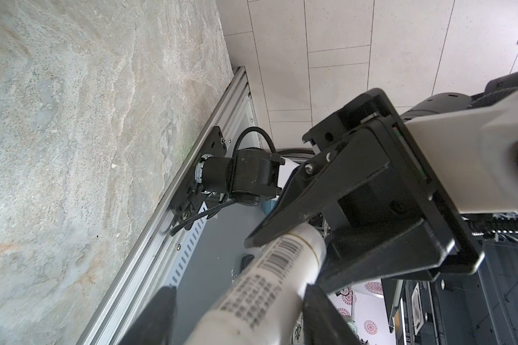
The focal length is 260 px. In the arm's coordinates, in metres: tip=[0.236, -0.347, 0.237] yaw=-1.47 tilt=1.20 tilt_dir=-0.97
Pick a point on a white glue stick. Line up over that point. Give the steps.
White glue stick: pixel (240, 335)
Spot straight below the gripper: (231, 301)
Gap right in the picture ~ -0.016 m, after correcting for the viewing angle (in raw pixels, the point is right of the landing spot)
Gap up in the picture ~ 0.001 m
Picture right, in the arm's axes = (cos(yaw), sin(yaw)) = (cos(-1.47), sin(-1.47)) = (0.101, -0.995)
Picture up, in the arm's axes = (-sin(yaw), cos(yaw)) = (0.995, 0.101)
Move = gap right * picture right + gap up * picture up = -0.016 * (0.101, -0.995) + 0.001 * (0.995, 0.101) = (-0.001, 0.016) m
Target = tip + move = (0.236, -0.347) + (-0.001, 0.016) = (0.235, -0.331) m
Length of the move = sqrt((-0.001)**2 + 0.016**2) = 0.016 m
Lined up before the move (within 0.02 m)? 0.016 < 0.02, so yes
